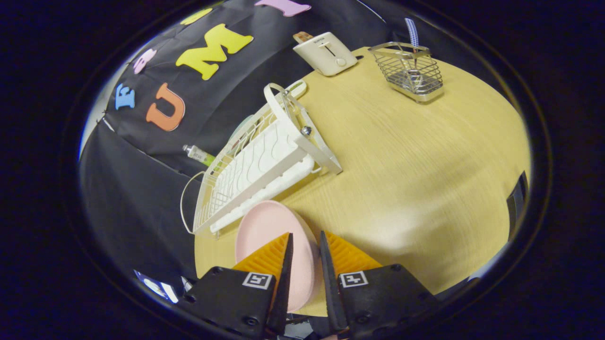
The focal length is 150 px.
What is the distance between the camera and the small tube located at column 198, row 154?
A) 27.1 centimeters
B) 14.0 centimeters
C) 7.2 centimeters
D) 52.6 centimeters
D
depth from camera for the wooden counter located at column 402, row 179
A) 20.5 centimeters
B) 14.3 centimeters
B
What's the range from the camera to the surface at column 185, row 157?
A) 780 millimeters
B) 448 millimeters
A
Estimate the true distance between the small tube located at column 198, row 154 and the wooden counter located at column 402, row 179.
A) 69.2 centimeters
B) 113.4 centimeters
A
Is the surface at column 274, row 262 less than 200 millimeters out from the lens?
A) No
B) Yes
B
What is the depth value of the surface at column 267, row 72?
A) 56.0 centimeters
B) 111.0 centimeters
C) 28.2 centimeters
A
